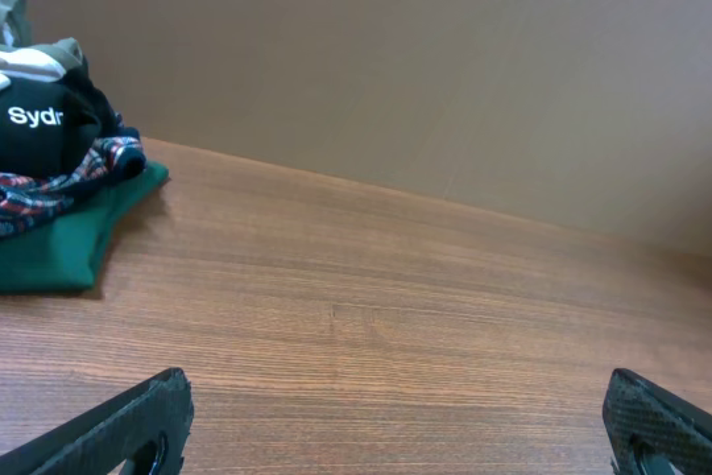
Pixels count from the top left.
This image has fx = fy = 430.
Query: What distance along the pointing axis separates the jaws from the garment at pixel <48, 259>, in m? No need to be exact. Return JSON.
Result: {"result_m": 0.18}
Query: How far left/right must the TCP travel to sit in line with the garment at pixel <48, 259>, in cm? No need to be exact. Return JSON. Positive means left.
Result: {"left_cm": 24}
